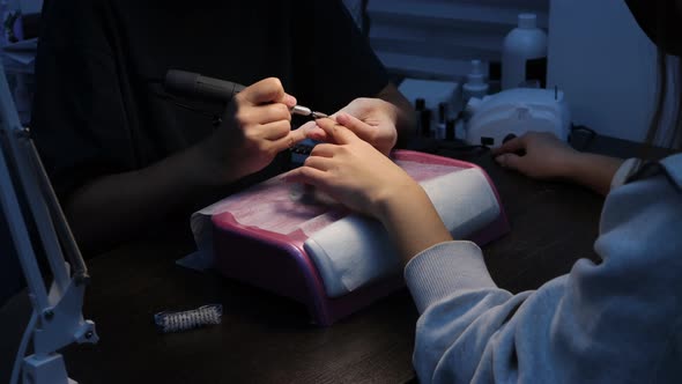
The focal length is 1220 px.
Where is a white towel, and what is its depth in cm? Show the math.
Position in the image: (373, 246)
Edges: (318, 270), (491, 189)
Span in the image = √((491 - 318)² + (270 - 189)²) = 191 px
Physical span ≈ 18.3 cm
Depth = focal length × physical span / span in the image = 1220 × 18.3 / 191 = 116.9 cm
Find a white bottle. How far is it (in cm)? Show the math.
Position in the image: (524, 53)
Edges: (517, 87), (532, 14)
Span in the image = √((532 - 517)² + (87 - 14)²) = 75 px
Physical span ≈ 11.0 cm
Depth = focal length × physical span / span in the image = 1220 × 11.0 / 75 = 178.9 cm
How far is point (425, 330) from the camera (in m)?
1.049
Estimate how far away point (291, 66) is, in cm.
163.3
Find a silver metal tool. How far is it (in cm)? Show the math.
Position in the image: (215, 89)
Edges: (165, 78), (326, 115)
Span in the image = √((326 - 165)² + (115 - 78)²) = 165 px
Physical span ≈ 17.9 cm
Depth = focal length × physical span / span in the image = 1220 × 17.9 / 165 = 132.4 cm
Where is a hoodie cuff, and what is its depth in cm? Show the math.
Position in the image: (446, 272)
Edges: (407, 285), (483, 260)
Span in the image = √((483 - 407)² + (285 - 260)²) = 80 px
Physical span ≈ 7.2 cm
Depth = focal length × physical span / span in the image = 1220 × 7.2 / 80 = 109.8 cm
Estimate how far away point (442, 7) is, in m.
1.994
